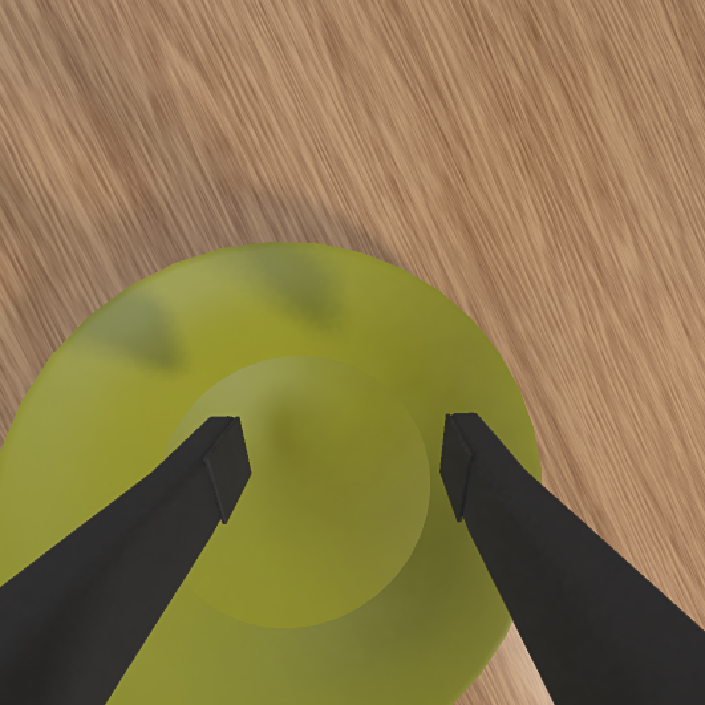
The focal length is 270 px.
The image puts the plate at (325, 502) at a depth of 4.8 inches.
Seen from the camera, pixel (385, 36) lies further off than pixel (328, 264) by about 1.1 inches.
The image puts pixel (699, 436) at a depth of 5.7 inches.
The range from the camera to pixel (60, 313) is 4.8 inches.
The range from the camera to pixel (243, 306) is 4.6 inches.
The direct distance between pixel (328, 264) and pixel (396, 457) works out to 3.6 inches.
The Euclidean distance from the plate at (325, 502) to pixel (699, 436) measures 8.2 inches.
